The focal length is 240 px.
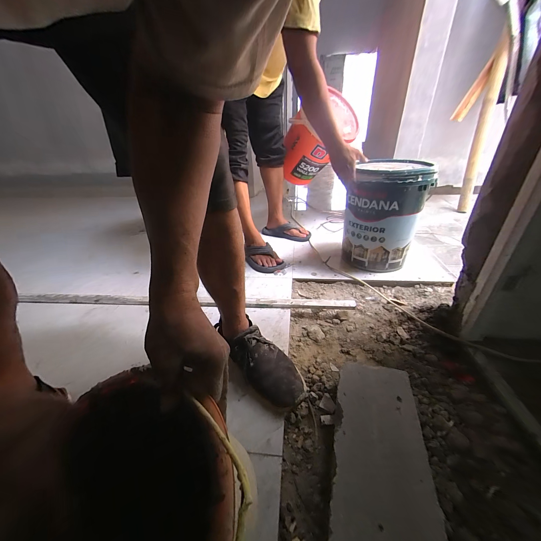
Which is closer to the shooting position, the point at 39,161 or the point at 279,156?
the point at 279,156

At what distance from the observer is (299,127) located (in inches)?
44.12

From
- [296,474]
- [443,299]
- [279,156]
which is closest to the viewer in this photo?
[296,474]

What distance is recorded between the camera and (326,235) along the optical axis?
4.498ft

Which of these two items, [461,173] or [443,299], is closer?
[443,299]

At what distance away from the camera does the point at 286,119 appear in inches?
41.99

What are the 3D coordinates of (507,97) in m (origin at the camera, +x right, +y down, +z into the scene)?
(1.255, -0.918, 1.261)

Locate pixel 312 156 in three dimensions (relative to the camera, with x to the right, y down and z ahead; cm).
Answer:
(21.3, -57.4, 120.1)

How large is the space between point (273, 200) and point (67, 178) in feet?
5.945

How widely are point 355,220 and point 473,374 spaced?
0.583m

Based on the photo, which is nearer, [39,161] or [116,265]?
[116,265]

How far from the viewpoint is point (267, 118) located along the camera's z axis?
42.84 inches

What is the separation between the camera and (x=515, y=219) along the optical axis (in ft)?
1.707

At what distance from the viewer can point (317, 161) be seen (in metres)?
1.214

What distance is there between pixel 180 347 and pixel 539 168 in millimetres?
731

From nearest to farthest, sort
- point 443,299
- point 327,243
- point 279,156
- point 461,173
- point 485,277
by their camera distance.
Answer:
point 485,277, point 443,299, point 279,156, point 327,243, point 461,173

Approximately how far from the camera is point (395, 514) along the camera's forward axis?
343 millimetres

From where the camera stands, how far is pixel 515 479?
1.413 ft

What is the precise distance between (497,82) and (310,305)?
1613 millimetres

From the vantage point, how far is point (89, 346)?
27.53 inches

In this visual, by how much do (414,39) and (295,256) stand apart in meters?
1.022

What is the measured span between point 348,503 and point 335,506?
0.064 feet

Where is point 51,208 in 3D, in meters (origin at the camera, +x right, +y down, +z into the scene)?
(-1.601, -0.456, 1.744)
